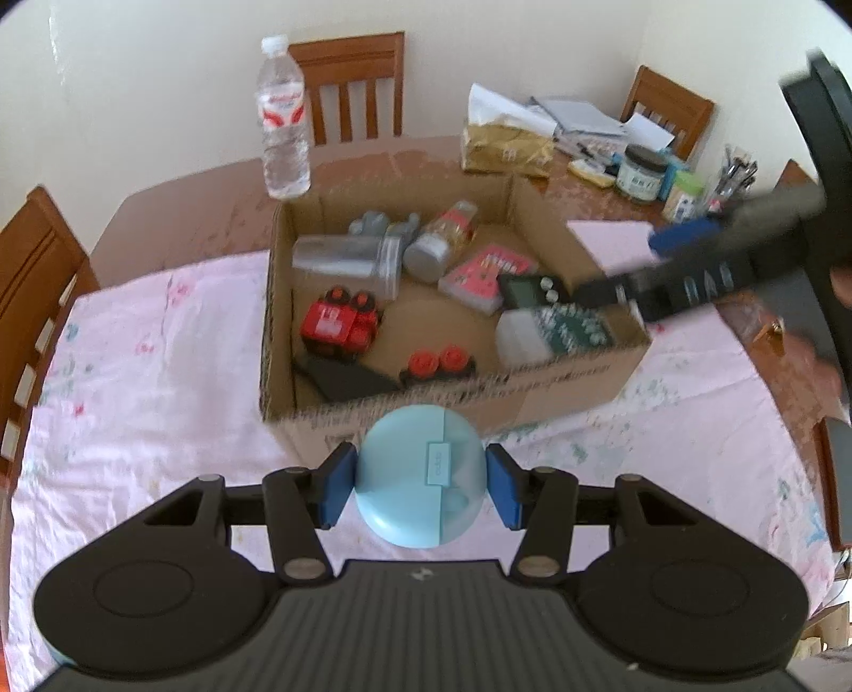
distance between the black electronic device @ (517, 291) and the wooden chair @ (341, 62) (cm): 104.1
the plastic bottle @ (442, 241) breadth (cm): 4.1
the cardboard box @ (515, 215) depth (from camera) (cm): 40.8
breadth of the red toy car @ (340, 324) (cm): 5.4
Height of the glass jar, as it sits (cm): 8.0
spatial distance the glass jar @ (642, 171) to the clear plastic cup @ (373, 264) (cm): 44.5
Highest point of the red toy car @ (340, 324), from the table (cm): 4.7
